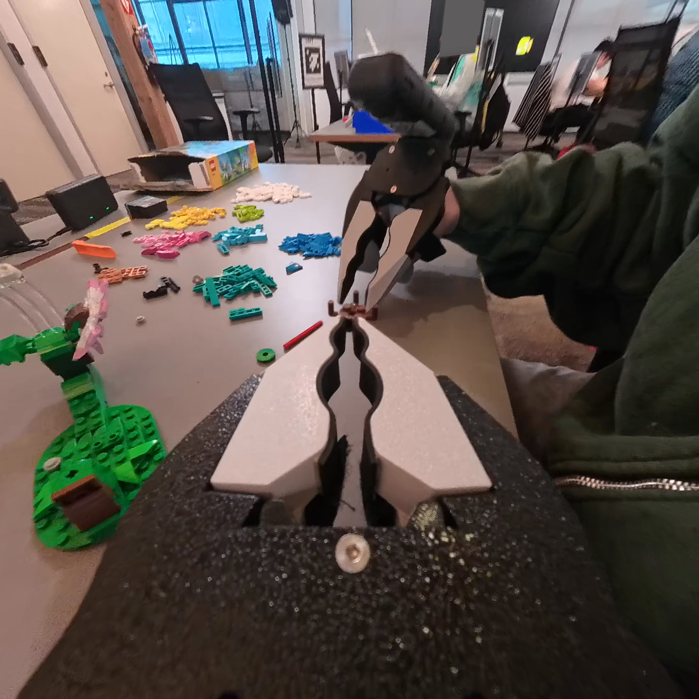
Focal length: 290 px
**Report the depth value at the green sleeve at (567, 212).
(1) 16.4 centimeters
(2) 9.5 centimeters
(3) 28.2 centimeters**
(3)

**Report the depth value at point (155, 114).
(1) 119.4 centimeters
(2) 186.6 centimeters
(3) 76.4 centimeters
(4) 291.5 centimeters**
(4)

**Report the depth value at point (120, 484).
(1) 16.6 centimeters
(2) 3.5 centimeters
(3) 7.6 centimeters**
(1)

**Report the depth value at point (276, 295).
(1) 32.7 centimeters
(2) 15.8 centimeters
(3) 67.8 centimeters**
(1)

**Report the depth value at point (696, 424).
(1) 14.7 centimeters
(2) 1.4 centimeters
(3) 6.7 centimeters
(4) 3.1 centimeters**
(1)

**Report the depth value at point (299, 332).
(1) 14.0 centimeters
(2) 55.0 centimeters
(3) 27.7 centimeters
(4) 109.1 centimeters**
(3)

